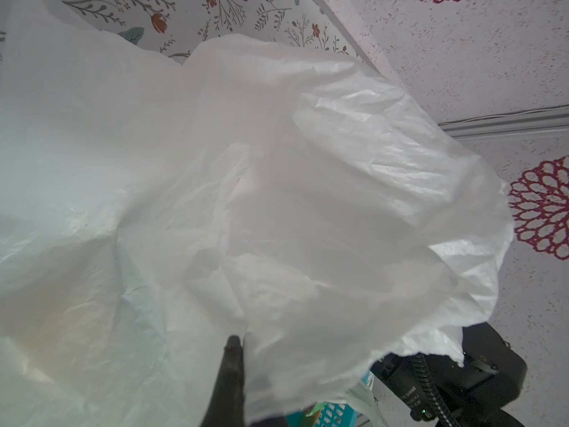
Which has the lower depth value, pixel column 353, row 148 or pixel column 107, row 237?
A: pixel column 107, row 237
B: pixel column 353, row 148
B

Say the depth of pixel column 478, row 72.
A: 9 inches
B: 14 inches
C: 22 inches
C

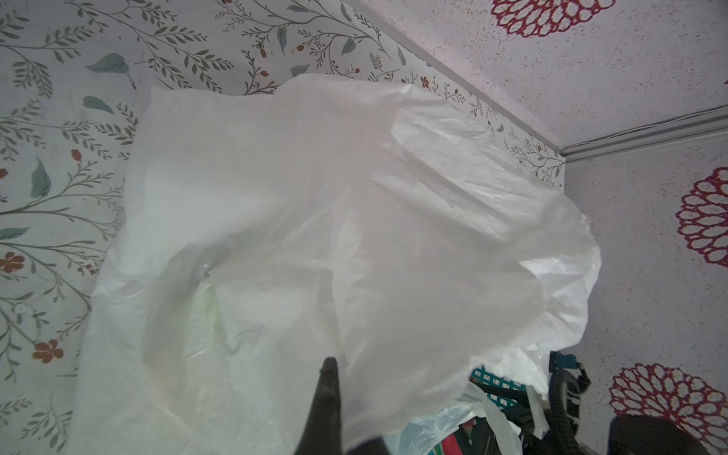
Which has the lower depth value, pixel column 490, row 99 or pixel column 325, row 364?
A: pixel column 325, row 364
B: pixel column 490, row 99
A

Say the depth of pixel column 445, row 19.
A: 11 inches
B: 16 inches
B

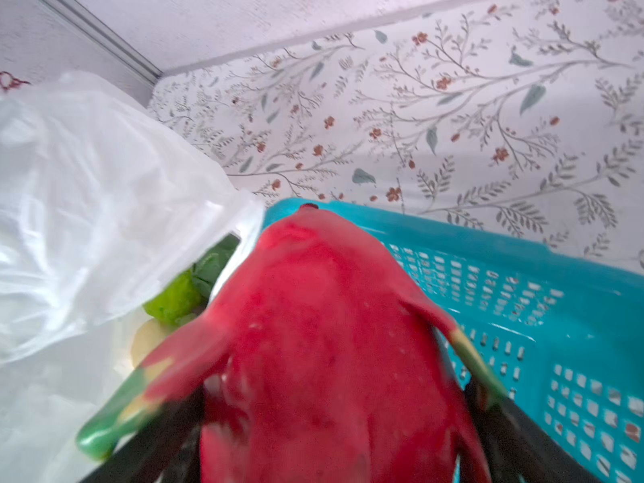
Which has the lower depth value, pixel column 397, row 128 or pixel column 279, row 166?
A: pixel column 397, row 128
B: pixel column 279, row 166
A

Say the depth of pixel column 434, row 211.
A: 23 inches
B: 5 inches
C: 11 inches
C

